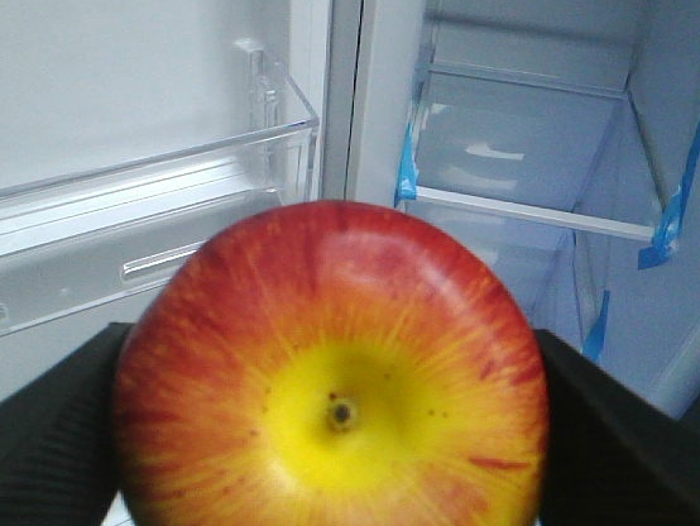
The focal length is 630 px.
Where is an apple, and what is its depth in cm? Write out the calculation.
Location: (334, 363)
Endpoints: (119, 370), (542, 370)
Apparent span = 542 - 119 = 423 px
True span ≈ 6.5 cm
Depth = focal length × true span / apparent span = 630 × 6.5 / 423 = 9.7 cm
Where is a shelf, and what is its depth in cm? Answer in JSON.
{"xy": [536, 214], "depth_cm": 74.1}
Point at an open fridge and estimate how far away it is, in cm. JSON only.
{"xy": [536, 122], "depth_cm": 109.4}
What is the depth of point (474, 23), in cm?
100.9
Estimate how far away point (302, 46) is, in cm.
37.3
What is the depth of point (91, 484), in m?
0.07
